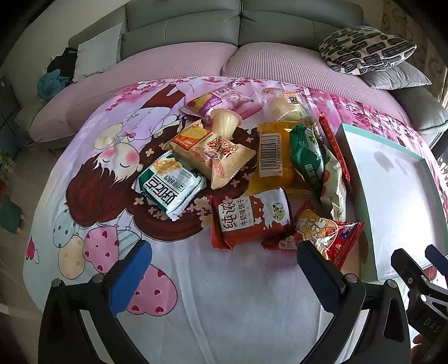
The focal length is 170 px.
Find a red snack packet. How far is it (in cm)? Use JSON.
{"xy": [259, 216], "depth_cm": 15.0}
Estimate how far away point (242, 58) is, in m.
0.450
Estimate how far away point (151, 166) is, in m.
0.188
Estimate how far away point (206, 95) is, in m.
0.244
